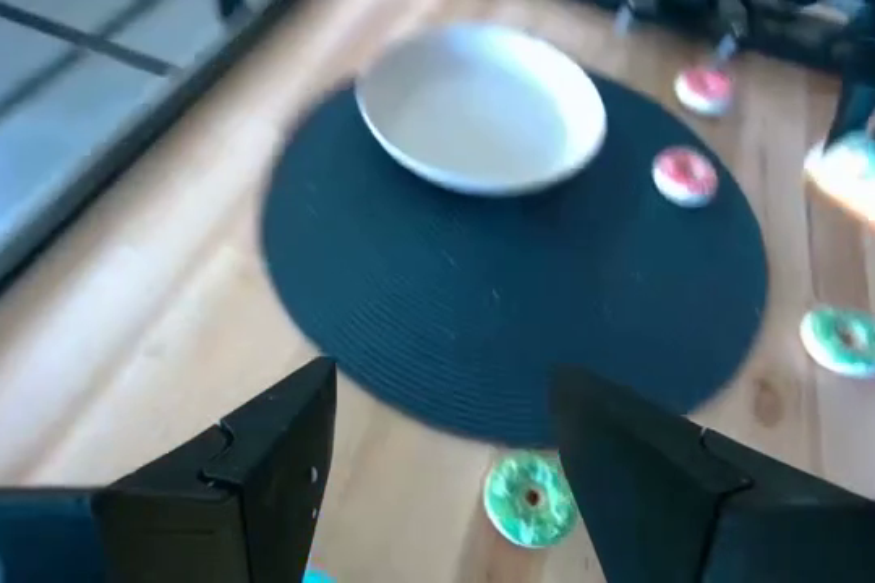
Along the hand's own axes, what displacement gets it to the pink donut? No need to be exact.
right 0.21 m, up 0.01 m, forward 0.33 m
